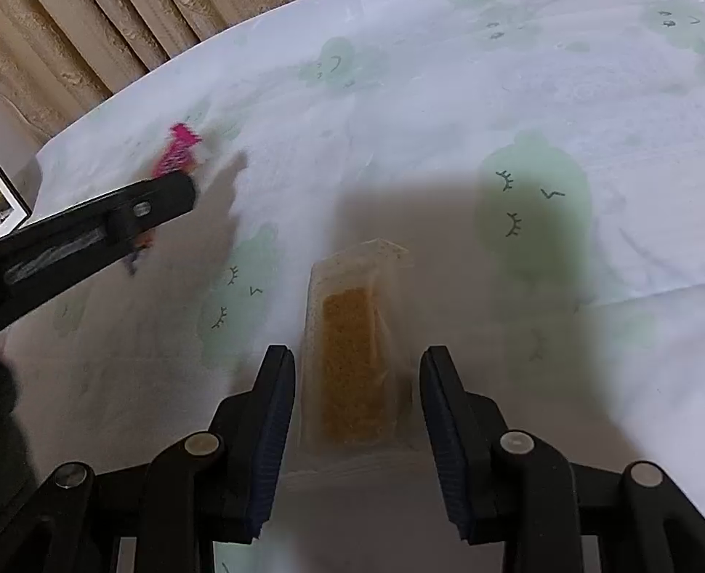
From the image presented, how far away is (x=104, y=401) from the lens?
18.7cm

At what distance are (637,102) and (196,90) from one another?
345mm

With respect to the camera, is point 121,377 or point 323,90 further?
point 323,90

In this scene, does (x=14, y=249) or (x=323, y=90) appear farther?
(x=323, y=90)

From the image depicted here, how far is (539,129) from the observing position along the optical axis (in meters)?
0.166

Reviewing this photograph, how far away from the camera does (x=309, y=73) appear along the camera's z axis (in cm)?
28.4

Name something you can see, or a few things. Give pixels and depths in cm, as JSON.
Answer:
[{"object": "tan cracker", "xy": [353, 355], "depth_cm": 12.4}, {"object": "pink snack packet", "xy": [179, 148], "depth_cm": 18.5}, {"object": "tabletop", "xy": [647, 159], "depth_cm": 13.5}]

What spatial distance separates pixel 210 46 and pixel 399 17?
0.569 feet

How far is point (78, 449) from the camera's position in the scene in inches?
6.92

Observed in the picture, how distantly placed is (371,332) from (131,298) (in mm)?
159

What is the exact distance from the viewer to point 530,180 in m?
0.154

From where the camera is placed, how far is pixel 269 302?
177 millimetres

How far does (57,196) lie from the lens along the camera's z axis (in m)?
0.396

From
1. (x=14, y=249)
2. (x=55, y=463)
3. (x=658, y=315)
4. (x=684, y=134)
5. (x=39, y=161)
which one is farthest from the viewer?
(x=39, y=161)

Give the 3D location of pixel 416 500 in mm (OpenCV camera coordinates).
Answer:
(17, 59, 112)

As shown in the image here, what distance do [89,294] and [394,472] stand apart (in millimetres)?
224

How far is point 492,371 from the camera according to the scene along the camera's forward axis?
12.4 cm

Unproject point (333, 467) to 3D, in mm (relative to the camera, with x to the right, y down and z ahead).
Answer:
(-5, 52, 121)
